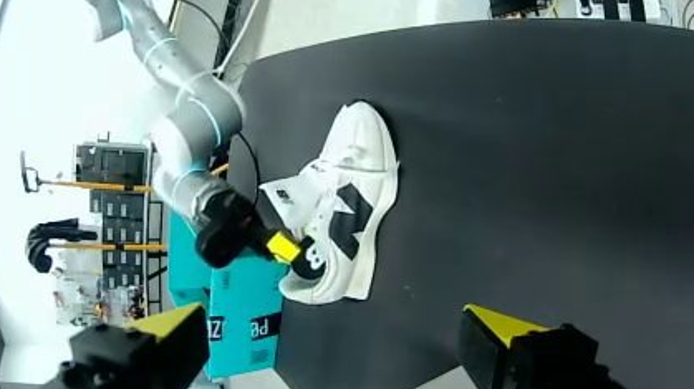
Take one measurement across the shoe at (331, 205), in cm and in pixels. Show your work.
True size ≈ 15.4 cm
Opposite edges: (280, 215), (396, 194)
Size in pixels = √((396 − 280)² + (215 − 194)²) = 118 px
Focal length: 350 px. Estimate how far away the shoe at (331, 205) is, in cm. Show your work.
Depth = focal length × true size ÷ size in pixels = 350 × 15.4 ÷ 118 = 45.7 cm
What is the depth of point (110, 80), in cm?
261.1
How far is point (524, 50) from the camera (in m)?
0.319
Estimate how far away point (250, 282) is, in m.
0.627
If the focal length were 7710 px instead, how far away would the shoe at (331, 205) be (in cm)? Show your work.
Depth = focal length × true size ÷ size in pixels = 7710 × 15.4 ÷ 118 = 1006.2 cm
